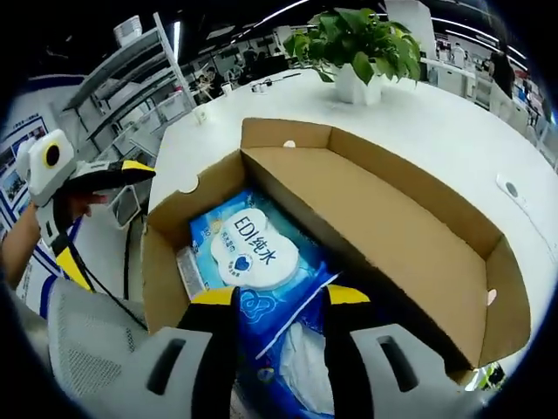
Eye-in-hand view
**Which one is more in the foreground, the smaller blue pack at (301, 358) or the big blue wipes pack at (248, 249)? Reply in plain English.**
In the comparison between the smaller blue pack at (301, 358) and the big blue wipes pack at (248, 249), the closer to the camera is the smaller blue pack.

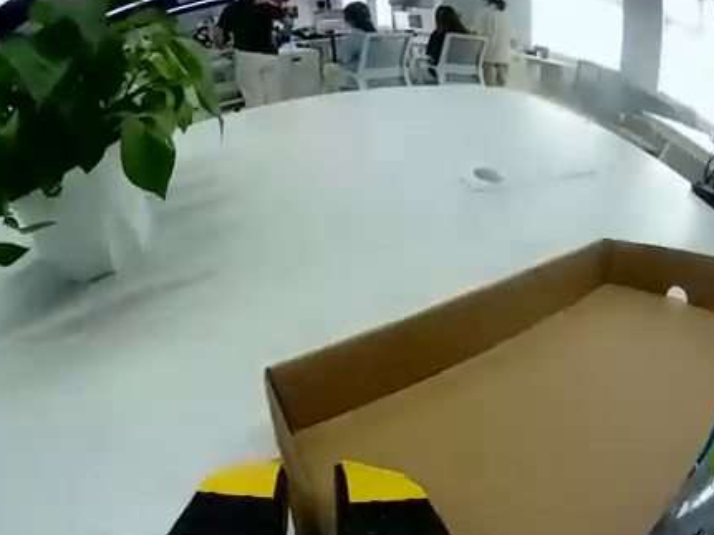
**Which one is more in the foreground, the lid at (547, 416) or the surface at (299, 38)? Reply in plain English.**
In the comparison between the lid at (547, 416) and the surface at (299, 38), the closer to the camera is the lid at (547, 416).

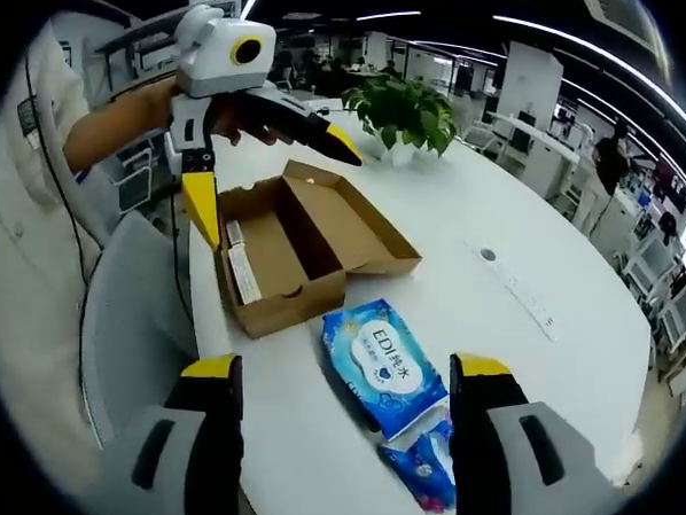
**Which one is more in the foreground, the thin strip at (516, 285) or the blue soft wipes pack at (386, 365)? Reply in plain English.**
In the comparison between the thin strip at (516, 285) and the blue soft wipes pack at (386, 365), the closer to the camera is the blue soft wipes pack.

